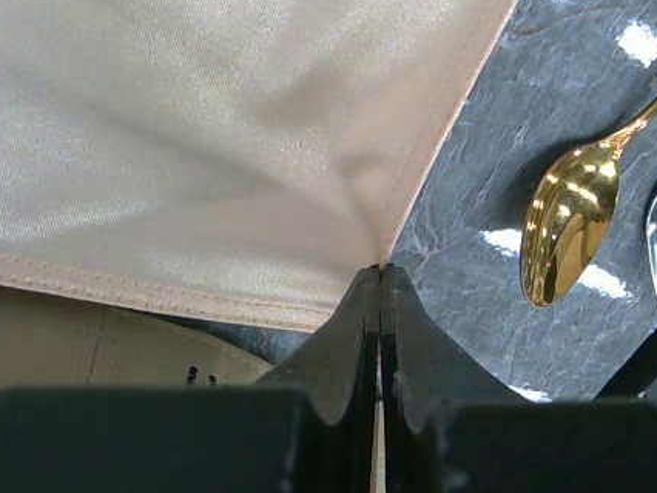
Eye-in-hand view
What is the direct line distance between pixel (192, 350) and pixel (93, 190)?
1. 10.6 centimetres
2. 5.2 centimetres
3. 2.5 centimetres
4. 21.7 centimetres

2

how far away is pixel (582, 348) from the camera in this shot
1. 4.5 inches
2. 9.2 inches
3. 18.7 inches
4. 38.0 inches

2

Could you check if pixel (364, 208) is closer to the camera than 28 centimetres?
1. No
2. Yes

2

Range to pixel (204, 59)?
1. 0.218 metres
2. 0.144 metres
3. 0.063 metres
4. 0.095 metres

2

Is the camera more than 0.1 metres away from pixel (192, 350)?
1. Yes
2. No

1

